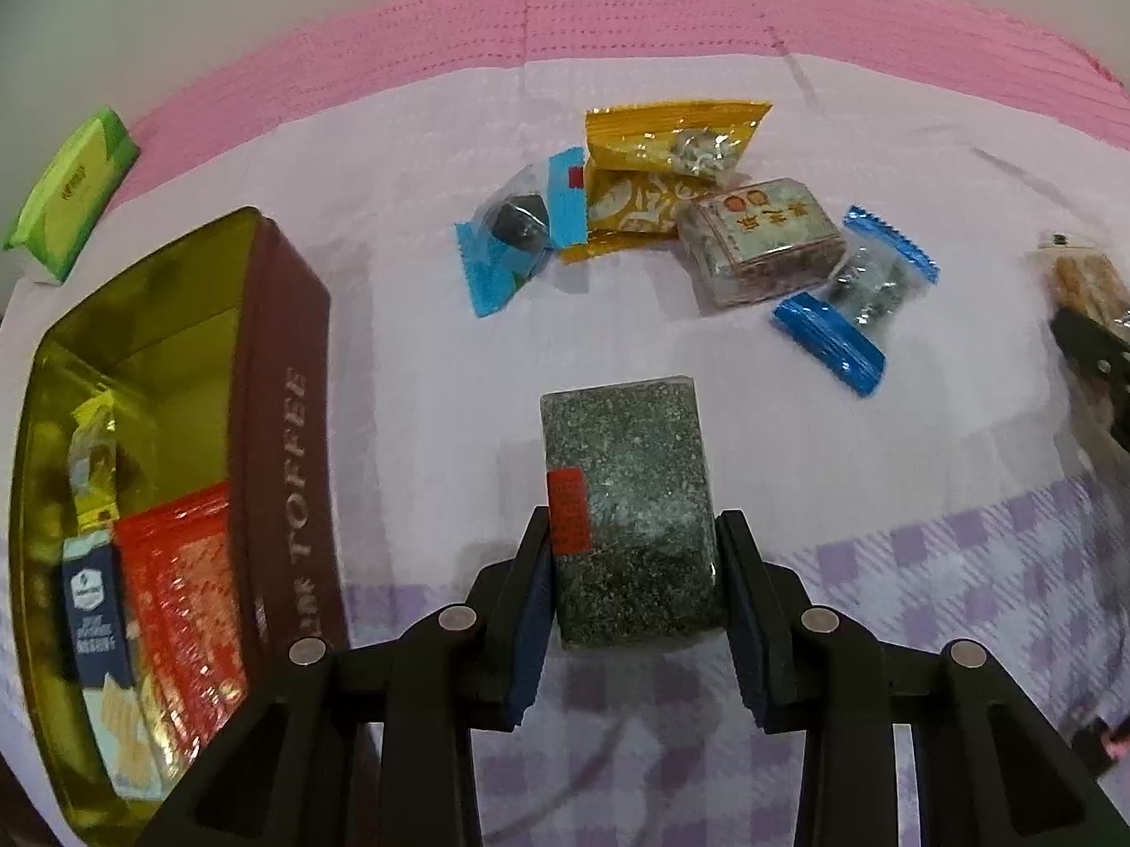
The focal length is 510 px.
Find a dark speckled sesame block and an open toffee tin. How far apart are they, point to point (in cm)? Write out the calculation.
Dark speckled sesame block: pixel (630, 492), depth ≈ 9.8 cm
Open toffee tin: pixel (282, 409), depth ≈ 12.1 cm
Difference across the image ≈ 10.1 cm
Depth difference = 12.1 - 9.8 = 2.3 cm
Straight-line distance = sqrt(difference across the image^2 + depth difference^2) = sqrt(10.1^2 + 2.3^2) = 10.4 cm
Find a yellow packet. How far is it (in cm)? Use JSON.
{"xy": [668, 161], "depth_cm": 14.5}
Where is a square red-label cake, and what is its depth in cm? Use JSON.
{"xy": [759, 247], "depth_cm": 14.5}
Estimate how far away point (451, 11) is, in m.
0.252
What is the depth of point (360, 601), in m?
0.124
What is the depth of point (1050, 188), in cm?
20.2
